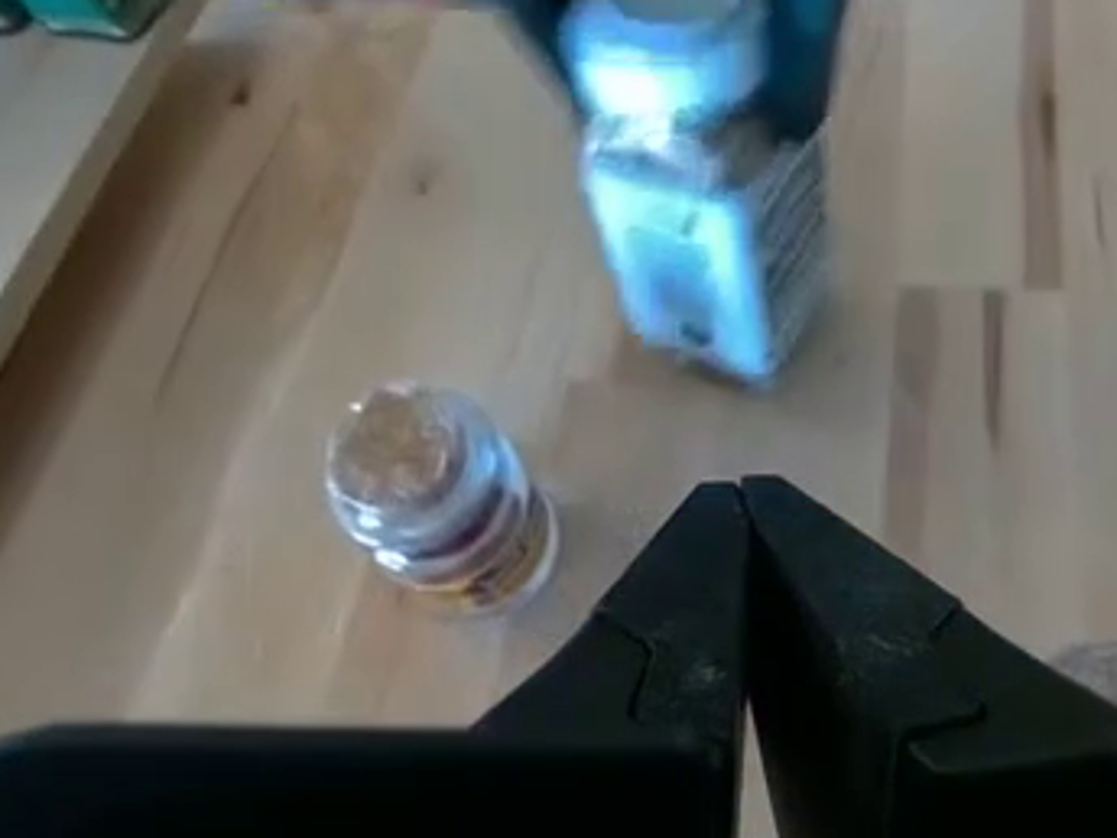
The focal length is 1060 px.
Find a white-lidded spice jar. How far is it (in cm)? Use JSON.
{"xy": [439, 508], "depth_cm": 21.9}
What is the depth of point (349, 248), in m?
0.341
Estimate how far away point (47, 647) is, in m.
0.282
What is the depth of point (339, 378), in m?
0.312
